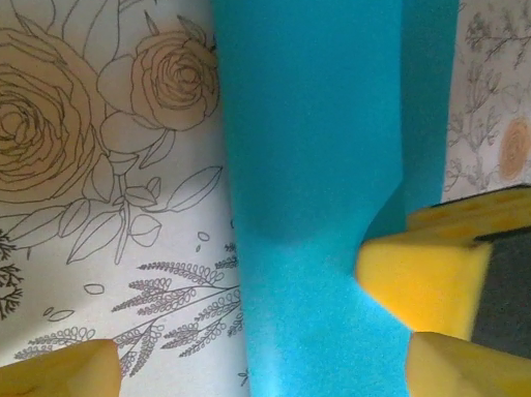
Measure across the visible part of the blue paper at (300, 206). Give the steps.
Real size: about 5.5 cm
Edge pixels: (233, 208), (404, 205)
Apparent size = sqrt((404 - 233)^2 + (208 - 205)^2) = 171 px
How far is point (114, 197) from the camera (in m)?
0.11
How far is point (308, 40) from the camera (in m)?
0.10
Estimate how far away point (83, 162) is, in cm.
10.0
